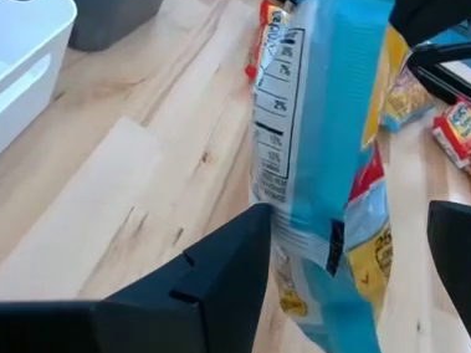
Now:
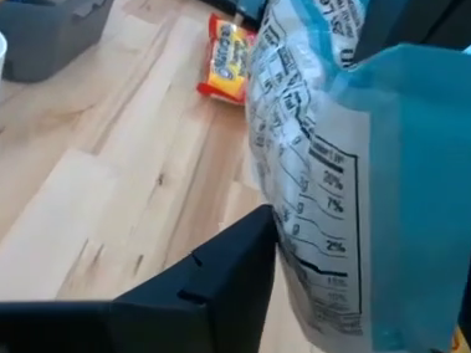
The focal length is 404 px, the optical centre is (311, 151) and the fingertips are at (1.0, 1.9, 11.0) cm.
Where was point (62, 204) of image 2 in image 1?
[112, 170]
